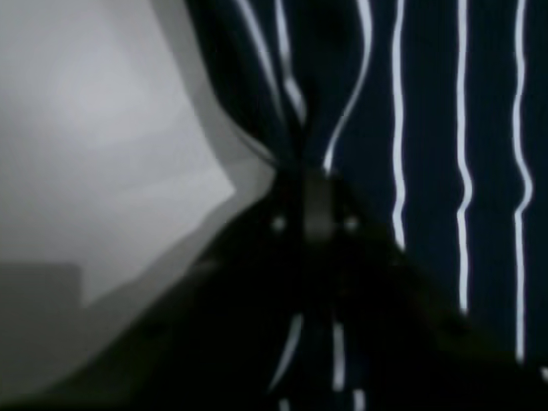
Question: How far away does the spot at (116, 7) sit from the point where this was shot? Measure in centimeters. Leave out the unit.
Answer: 10.4

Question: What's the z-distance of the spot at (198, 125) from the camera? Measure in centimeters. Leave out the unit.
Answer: 10.7

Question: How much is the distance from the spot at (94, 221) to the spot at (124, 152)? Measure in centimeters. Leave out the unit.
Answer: 2.1

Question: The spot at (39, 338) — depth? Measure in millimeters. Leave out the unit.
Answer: 101

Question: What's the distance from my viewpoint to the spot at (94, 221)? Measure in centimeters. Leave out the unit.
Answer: 10.3

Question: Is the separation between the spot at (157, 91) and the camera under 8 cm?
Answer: no

